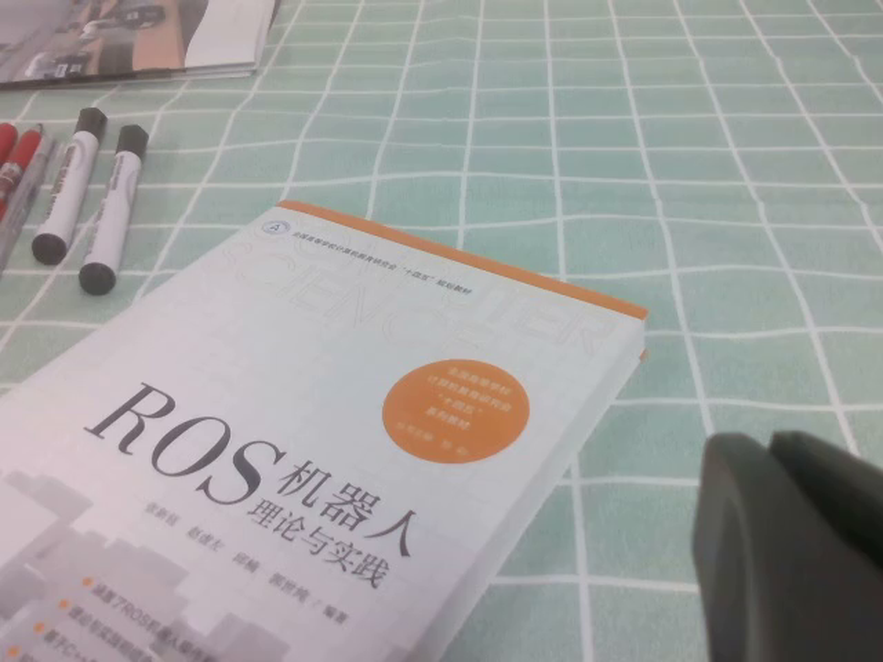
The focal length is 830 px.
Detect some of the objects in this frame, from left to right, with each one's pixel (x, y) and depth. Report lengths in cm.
1. magazine: [42, 42]; 63.0 cm
2. white book: [324, 437]; 29.1 cm

